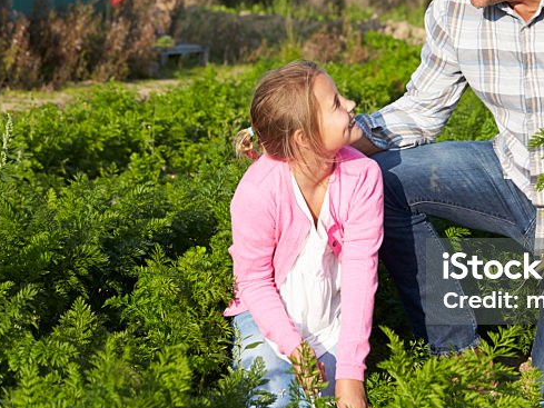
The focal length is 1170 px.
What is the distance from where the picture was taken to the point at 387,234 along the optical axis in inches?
155

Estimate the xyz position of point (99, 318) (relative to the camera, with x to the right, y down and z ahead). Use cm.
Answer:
(-52, 35, 357)

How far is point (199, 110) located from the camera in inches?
264

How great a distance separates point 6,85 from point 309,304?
21.8ft

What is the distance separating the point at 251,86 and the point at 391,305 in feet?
10.7

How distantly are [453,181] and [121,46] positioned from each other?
6579mm

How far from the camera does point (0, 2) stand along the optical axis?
9.96 m

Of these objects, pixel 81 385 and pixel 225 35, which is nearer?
pixel 81 385

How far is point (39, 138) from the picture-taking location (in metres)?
5.91

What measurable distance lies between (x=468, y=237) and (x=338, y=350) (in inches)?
44.6

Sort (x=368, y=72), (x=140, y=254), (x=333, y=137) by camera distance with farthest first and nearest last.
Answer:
1. (x=368, y=72)
2. (x=140, y=254)
3. (x=333, y=137)

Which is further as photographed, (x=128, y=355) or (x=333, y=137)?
(x=333, y=137)

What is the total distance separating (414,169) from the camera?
4.00 meters

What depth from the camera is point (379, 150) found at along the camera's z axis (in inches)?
163

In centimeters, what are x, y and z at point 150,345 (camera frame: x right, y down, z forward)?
(-35, 41, 341)

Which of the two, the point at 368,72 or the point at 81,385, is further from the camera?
the point at 368,72

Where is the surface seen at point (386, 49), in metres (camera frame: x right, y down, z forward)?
(1.06, -1.44, 10.78)

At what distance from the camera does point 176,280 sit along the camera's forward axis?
12.1 feet

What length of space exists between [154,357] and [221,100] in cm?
375

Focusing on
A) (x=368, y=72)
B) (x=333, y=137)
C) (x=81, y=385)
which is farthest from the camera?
(x=368, y=72)

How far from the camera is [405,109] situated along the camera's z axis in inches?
168

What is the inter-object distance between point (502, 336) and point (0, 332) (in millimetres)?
1305

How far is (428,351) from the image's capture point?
3671 mm
